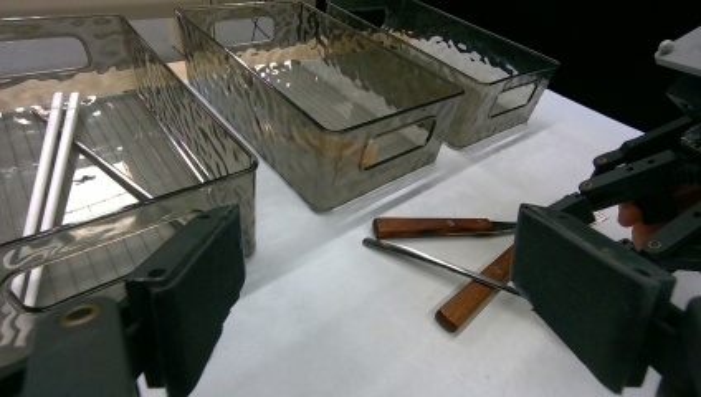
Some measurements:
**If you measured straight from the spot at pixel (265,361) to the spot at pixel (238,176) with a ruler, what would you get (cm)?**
10.2 cm

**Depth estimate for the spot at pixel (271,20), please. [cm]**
43.5 cm

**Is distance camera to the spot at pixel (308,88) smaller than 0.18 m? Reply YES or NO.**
NO

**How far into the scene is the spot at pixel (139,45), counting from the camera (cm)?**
31.0 cm

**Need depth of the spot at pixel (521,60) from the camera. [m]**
0.439 m

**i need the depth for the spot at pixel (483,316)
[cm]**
23.6 cm

